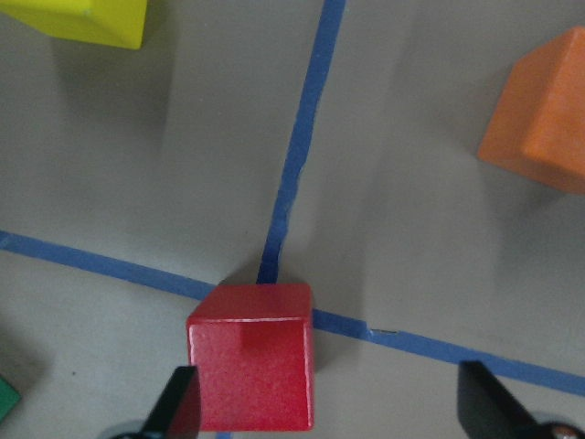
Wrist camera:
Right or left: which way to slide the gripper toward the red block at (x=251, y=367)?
left
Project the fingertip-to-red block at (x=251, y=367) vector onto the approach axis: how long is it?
0.9 cm
